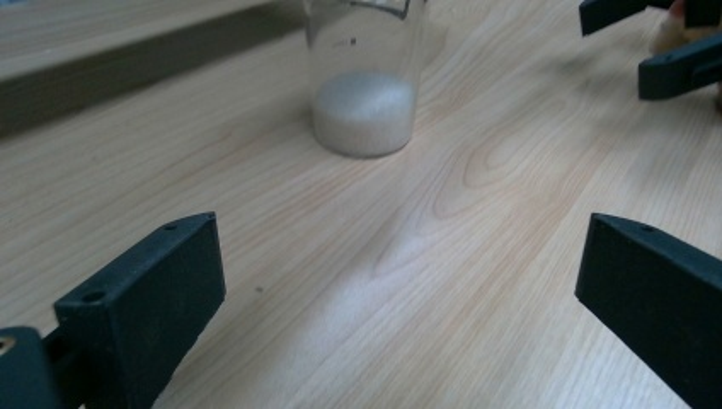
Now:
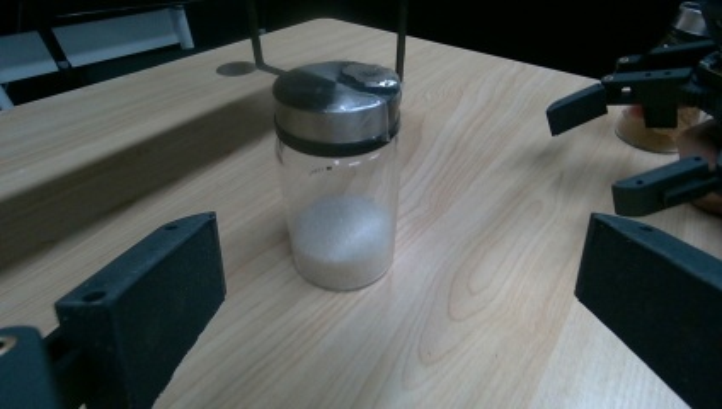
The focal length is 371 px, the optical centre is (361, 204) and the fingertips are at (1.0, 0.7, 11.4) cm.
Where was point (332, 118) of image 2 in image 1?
out of view
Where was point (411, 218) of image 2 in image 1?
[431, 107]
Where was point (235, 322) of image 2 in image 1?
[256, 176]
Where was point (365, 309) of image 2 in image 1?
[382, 173]
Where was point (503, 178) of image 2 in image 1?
[527, 80]
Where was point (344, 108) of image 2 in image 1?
out of view
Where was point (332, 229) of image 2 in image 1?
[354, 95]
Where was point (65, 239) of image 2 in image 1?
[92, 106]
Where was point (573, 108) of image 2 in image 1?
[609, 3]
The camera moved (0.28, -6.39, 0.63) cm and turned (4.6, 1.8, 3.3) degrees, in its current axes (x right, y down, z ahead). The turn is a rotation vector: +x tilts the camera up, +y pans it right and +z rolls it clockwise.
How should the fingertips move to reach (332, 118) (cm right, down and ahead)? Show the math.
Match in image 1: out of view, so can't triangulate
Depth by eye ≈ 15.6 cm
Right of the camera = (x − centre x) × depth / focal length = (332 − 361) × 15.6 / 371 = -1.2 cm
Down from the camera = (y − centre y) × depth / focal length = (118 − 204) × 15.6 / 371 = -3.6 cm
From the fingertips = (right, down, depth) − fingertips = (-1.2, -3.6, 15.6) − (1.0, 0.7, 11.4) = (-2.2, -4.3, 4.2) cm
If I closed now, would that point be between the fingertips? no
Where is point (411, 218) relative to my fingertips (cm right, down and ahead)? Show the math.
Match in image 1: (431, 107)
Lens distortion: small
Corrected for the turn = (431, 107) rotated by (-4.6, -1.8, -3.3) degrees = (413, 135)
Shift in y = 135 − 218 = -83 px
Pixels from centre = 135 − 204 = -69 px
Depth = (focal length × move down − pixels from centre × move ahead) / shift = (371 × (-6.39) − (-69) × 0.63) / (-83) = (-2370.69 − (-43.47)) / (-83) = -2327.22 / (-83) = 28.0 cm
Right of the camera = (x − centre x) × depth / focal length = (411 − 361) × 28.0 / 371 = 3.8 cm
Down from the camera = (y − centre y) × depth / focal length = (218 − 204) × 28.0 / 371 = 1.1 cm
From the fingertips = (right, down, depth) − fingertips = (3.8, 1.1, 28.0) − (1.0, 0.7, 11.4) = (2.8, 0.4, 16.6) cm
If I closed now, would that point be between the fingertips? no
